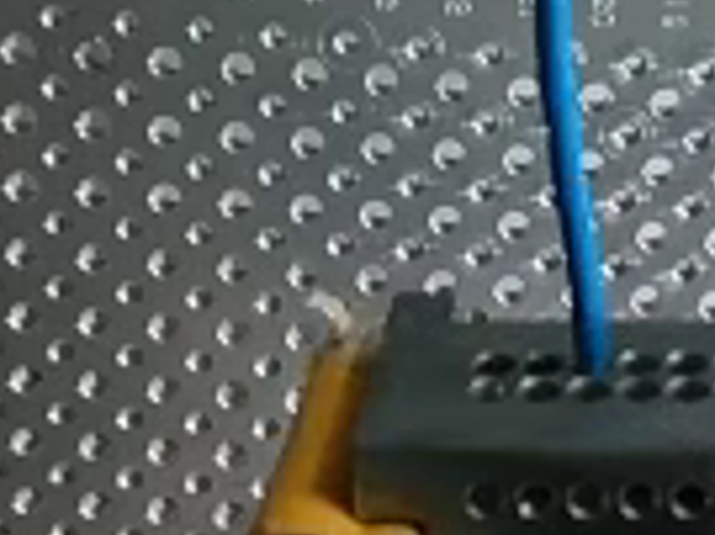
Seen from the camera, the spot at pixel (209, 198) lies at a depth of 47 centimetres.
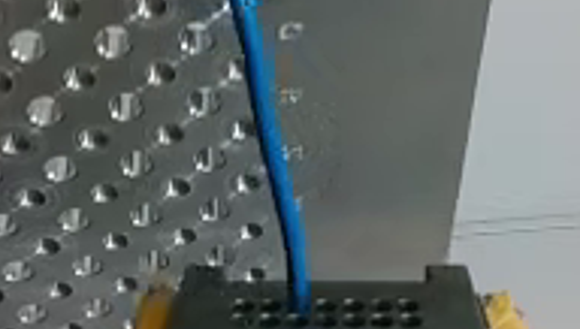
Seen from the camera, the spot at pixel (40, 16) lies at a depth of 21 centimetres.
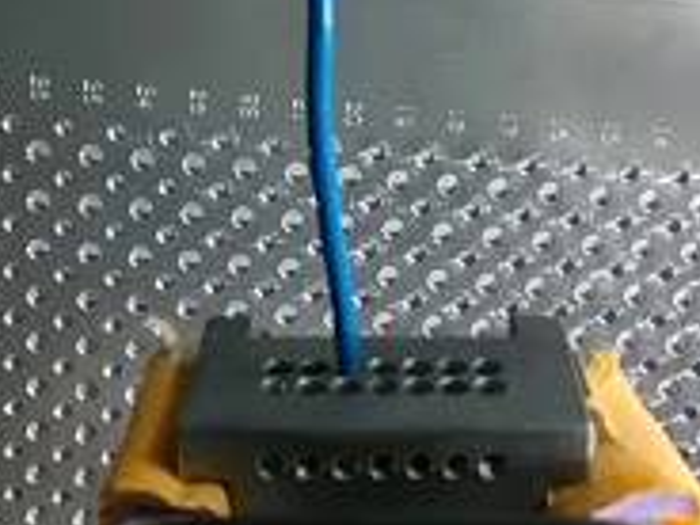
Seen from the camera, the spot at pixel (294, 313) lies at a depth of 46 centimetres.
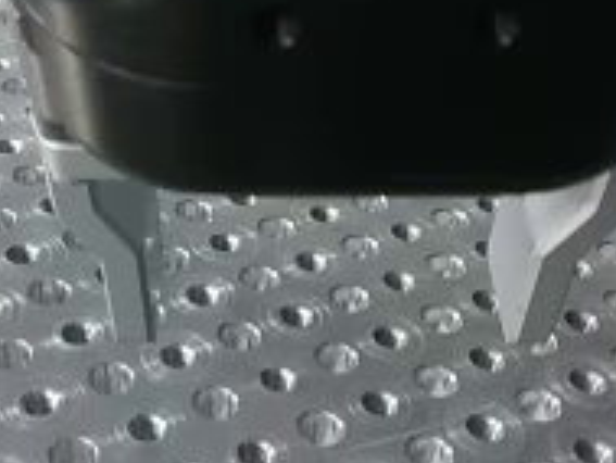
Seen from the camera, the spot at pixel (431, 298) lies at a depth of 22 centimetres.
